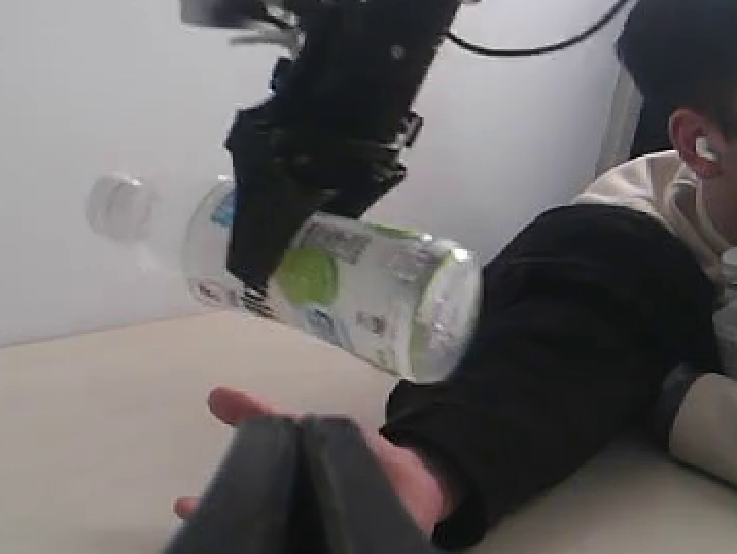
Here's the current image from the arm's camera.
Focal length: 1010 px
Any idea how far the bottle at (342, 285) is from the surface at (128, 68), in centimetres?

47.5

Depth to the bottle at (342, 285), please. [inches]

17.3

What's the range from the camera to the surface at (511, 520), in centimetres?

70.2

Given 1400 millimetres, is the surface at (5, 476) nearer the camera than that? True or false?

true

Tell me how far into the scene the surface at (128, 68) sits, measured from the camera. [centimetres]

83.5

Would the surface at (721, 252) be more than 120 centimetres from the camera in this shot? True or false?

false

